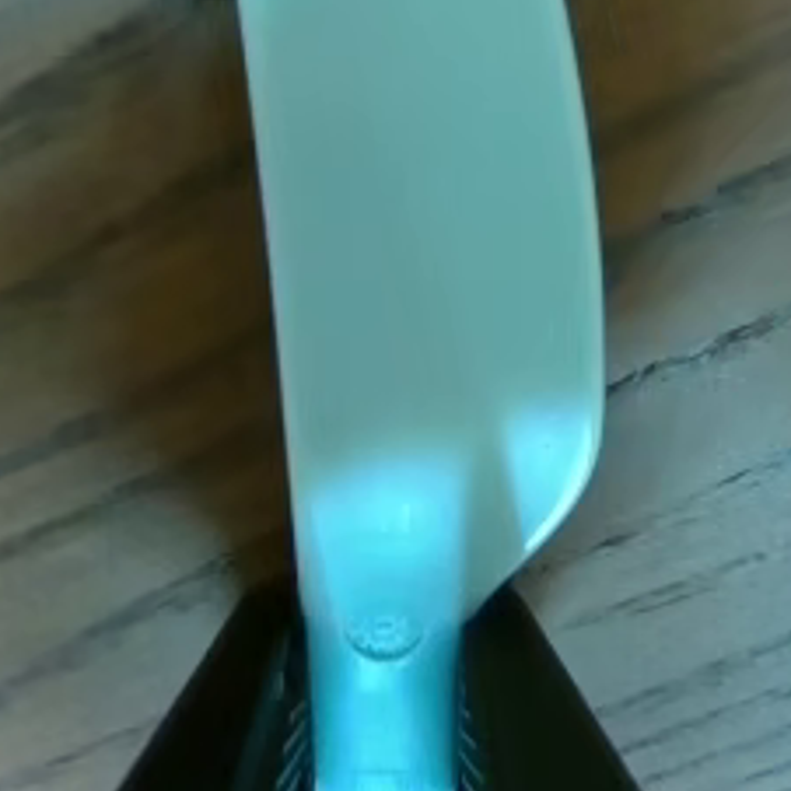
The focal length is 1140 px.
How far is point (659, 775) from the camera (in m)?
0.103
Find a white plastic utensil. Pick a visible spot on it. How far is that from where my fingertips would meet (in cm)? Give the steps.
Where the fingertips would meet: pixel (369, 650), depth ≈ 9.5 cm
White plastic utensil: pixel (425, 152), depth ≈ 7.2 cm
Forward = object depth − fingertip depth = 7.2 − 9.5 = -2.3 cm
Right of the fingertips ≈ 0.4 cm
Down from the fingertips ≈ -4.0 cm
Distance = √(forward² + right² + down²) = √((-2.3)² + 0.4² + (-4.0)²) = 4.6 cm
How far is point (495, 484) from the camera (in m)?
0.080
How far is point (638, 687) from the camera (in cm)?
9.8
